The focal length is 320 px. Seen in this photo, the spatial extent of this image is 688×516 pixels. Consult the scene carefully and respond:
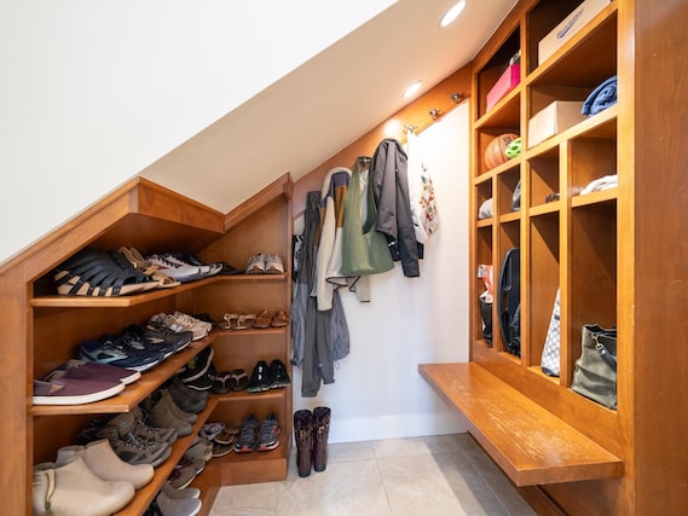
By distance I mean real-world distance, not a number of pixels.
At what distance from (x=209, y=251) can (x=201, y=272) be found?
0.60 meters

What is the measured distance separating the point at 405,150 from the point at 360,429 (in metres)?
1.86

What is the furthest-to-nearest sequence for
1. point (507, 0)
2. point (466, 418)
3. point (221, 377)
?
1. point (221, 377)
2. point (507, 0)
3. point (466, 418)

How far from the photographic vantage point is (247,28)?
824mm

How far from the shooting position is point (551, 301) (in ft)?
4.88

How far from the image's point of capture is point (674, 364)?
0.95m

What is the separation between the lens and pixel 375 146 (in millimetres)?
2111

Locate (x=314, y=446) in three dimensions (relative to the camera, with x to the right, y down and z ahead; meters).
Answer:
(-0.16, 1.07, 1.84)

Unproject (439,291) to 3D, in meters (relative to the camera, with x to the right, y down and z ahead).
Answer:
(0.66, 0.23, 2.17)

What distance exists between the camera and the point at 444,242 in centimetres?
216

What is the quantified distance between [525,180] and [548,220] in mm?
219

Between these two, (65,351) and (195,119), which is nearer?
(195,119)

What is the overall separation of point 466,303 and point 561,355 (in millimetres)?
930

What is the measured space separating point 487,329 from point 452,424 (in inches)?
30.1

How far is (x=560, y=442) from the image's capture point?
1.08m

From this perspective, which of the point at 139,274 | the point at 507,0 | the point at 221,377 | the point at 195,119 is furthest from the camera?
the point at 221,377

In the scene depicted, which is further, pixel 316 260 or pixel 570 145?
pixel 316 260

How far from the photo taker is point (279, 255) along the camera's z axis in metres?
2.09

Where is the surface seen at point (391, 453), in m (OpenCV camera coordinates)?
(0.30, 1.21, 1.97)

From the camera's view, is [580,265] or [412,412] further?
[412,412]

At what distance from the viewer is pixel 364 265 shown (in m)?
1.84

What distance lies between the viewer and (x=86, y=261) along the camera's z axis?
3.28 feet

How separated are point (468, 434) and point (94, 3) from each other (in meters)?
2.67
